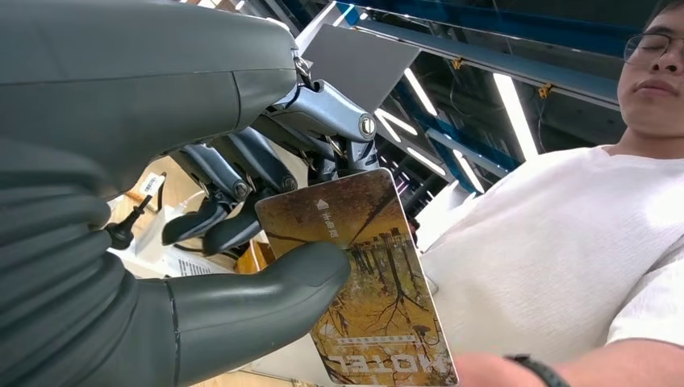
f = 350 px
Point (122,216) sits 0.429 metres from the camera.
